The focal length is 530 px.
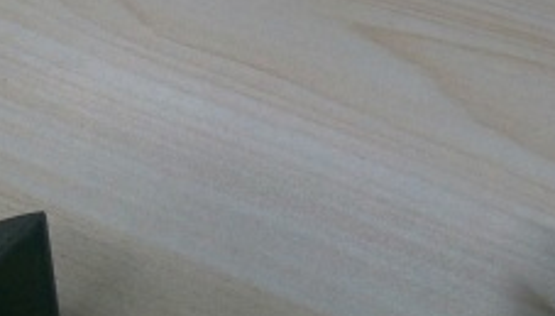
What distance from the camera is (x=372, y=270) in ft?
0.34

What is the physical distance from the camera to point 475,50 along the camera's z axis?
132 mm

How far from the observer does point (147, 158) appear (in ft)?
0.38

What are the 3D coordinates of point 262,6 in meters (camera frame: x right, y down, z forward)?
(-0.004, -0.038, 0.138)

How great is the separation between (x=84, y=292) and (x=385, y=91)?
3.07 inches

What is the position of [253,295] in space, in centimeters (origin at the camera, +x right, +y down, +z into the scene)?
(-0.5, 2.6, 9.9)

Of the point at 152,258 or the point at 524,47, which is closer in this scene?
the point at 152,258

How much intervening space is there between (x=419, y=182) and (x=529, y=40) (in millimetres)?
51

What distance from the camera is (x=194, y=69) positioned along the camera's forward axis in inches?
4.99

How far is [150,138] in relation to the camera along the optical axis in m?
0.12

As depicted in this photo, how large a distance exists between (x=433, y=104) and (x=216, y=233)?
58 millimetres

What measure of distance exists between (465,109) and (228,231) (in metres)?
0.06

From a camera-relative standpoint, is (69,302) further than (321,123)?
No

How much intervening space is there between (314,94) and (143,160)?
41 millimetres

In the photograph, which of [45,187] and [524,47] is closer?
[45,187]

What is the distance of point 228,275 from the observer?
0.10 metres

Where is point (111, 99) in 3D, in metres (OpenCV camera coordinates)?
(-0.038, -0.013, 0.122)

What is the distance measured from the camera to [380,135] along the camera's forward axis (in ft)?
0.39

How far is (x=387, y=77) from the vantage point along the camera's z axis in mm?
127

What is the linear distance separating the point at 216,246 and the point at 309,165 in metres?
0.03

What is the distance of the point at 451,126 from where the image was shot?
0.12m
